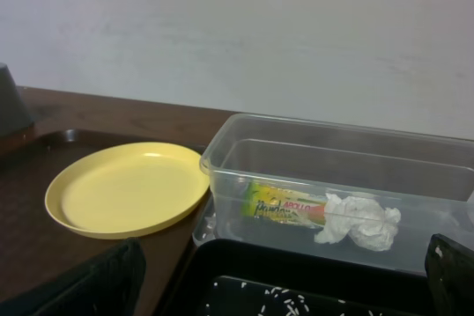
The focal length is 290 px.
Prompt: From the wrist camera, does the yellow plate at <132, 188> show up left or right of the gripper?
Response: Left.

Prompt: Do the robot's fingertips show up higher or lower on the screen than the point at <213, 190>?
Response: Lower.

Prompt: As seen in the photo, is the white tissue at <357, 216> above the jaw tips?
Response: Yes.

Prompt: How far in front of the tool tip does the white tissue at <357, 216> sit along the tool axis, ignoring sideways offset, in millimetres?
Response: Around 142 millimetres.

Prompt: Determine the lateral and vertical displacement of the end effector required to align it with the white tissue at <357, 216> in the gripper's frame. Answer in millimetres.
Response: Right: 70 millimetres, then down: 86 millimetres.

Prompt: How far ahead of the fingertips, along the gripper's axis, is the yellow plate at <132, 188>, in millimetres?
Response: Around 242 millimetres.

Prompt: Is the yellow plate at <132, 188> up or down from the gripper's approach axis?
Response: Down.

